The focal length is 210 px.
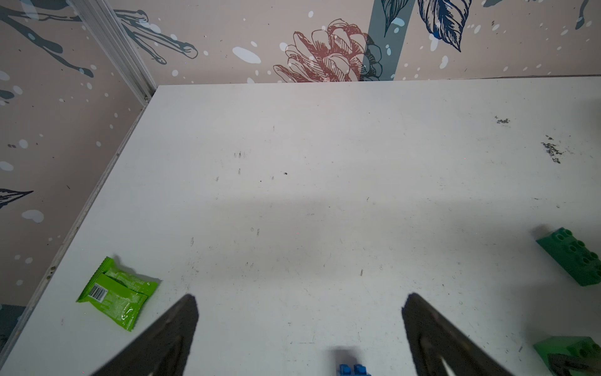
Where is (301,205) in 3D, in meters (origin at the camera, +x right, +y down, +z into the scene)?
(0.005, 0.033, 0.345)

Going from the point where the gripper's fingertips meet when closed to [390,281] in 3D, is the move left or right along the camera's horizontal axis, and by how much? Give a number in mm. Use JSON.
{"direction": "right", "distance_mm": 122}

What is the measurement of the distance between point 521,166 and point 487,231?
161 mm

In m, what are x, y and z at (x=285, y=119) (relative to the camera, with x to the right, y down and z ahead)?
(-0.029, -0.129, 0.452)

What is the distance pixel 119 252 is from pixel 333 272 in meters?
0.312

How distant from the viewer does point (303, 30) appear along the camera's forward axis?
0.464 m

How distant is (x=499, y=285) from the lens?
279 mm

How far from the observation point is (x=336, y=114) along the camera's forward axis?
45.7cm

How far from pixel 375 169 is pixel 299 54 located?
1.044 feet

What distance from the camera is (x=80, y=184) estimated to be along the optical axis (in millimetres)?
398

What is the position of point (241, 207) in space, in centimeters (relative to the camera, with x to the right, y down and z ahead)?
(-9.3, 3.7, 34.4)

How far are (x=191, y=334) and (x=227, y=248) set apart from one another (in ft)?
0.751

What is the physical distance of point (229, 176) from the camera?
0.377 metres

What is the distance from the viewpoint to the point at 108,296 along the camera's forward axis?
26.5cm

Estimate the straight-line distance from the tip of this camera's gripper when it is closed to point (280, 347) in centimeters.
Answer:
20.2

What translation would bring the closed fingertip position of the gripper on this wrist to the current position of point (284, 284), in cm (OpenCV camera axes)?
(-2.0, 7.6, 18.8)

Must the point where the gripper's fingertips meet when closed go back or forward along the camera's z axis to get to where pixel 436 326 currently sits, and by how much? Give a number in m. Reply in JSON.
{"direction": "back", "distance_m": 0.021}

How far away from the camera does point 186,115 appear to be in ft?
1.524

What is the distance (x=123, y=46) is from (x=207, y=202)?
0.408 m

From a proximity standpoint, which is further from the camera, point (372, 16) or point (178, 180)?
point (372, 16)

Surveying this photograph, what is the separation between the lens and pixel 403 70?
532 millimetres

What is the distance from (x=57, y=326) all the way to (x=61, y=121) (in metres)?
0.312

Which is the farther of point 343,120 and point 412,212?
point 343,120

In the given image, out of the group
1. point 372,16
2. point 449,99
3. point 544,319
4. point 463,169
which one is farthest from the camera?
point 449,99

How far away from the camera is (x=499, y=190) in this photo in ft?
1.160

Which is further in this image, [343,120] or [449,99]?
[449,99]

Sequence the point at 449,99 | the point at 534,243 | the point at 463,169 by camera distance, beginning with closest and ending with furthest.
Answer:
the point at 534,243
the point at 463,169
the point at 449,99
